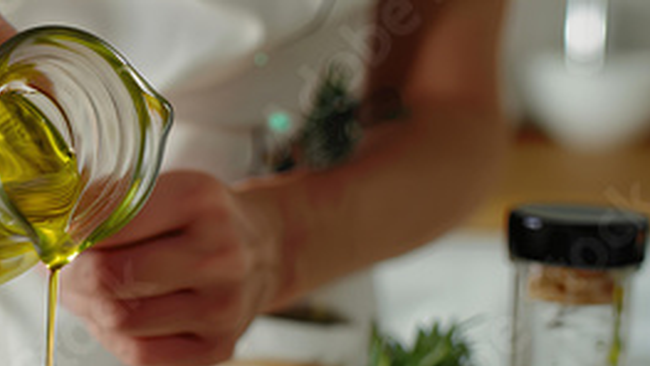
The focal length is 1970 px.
Is the gap between the camera and the bottle cap smaller than 300 mm? Reply YES or NO.
Answer:
NO
Could you tell me how far apart the bottle cap at (x=577, y=236) and the point at (x=82, y=280) really are?
Answer:
Roughly 196 mm
Which is nearer to the camera, would you say: the point at (x=211, y=349) or the point at (x=90, y=105)?
Answer:
The point at (x=90, y=105)
Please report the distance between the lens and the point at (x=154, y=223).
Answer:
Roughly 774 mm
